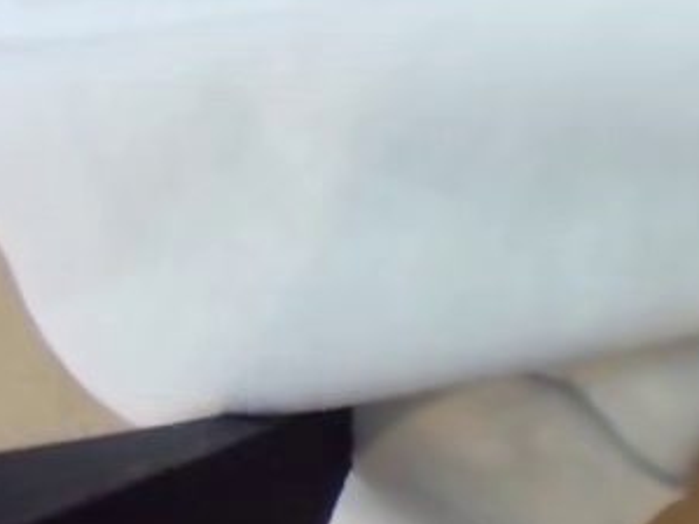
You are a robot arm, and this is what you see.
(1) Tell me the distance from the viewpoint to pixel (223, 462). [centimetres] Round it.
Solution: 8
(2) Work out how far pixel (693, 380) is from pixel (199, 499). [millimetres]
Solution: 62
